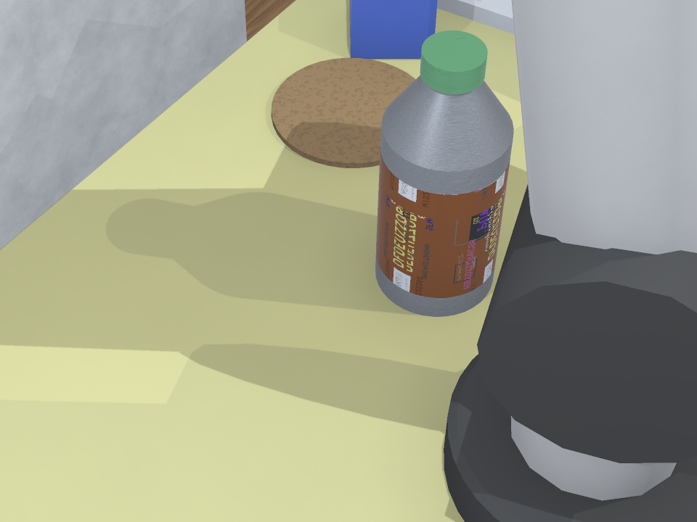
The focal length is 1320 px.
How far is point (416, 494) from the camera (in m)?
0.61
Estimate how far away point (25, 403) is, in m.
0.65
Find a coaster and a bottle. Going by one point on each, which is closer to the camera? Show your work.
Coaster: at (337, 110), depth ≈ 79.0 cm
Bottle: at (442, 181), depth ≈ 61.5 cm
Compare the depths: 61.5 < 79.0
Closer to the camera: bottle
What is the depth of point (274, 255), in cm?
71.5
